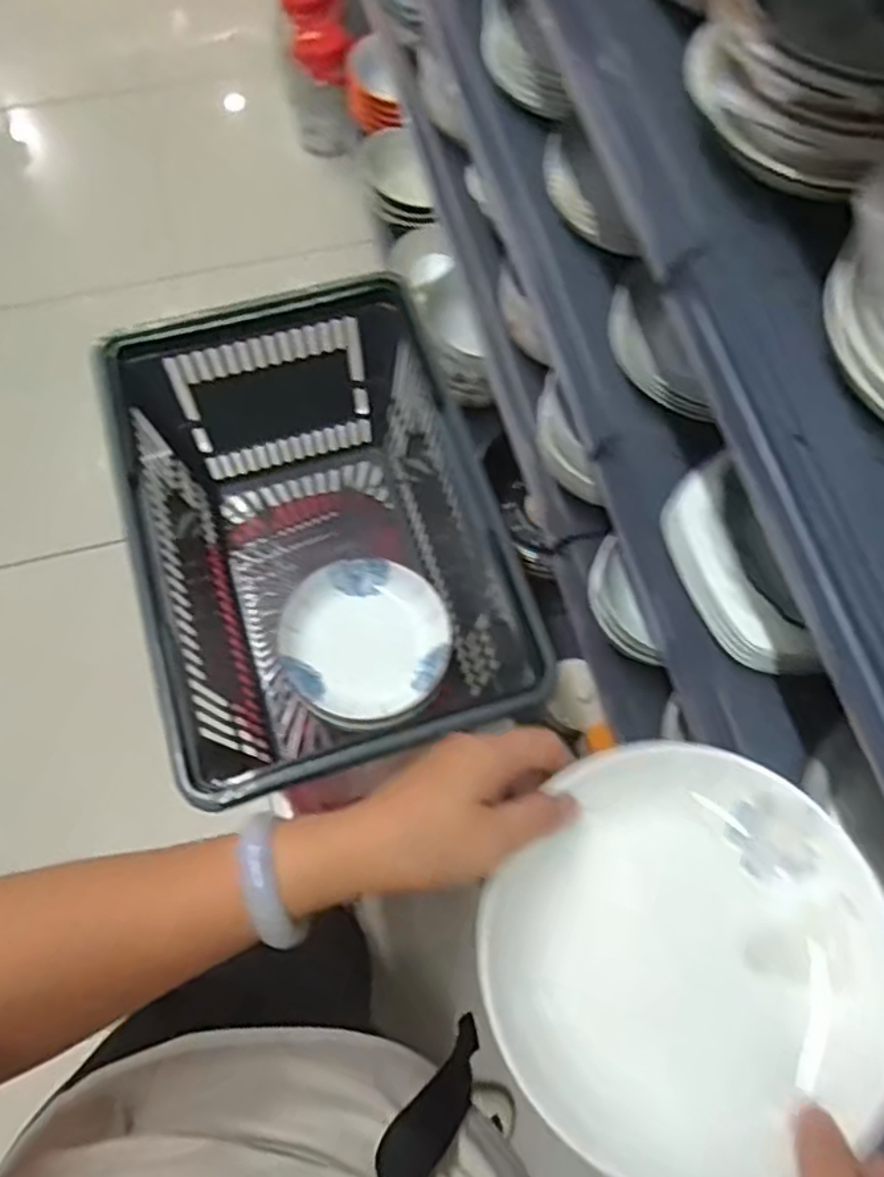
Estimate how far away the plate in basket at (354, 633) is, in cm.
79.2
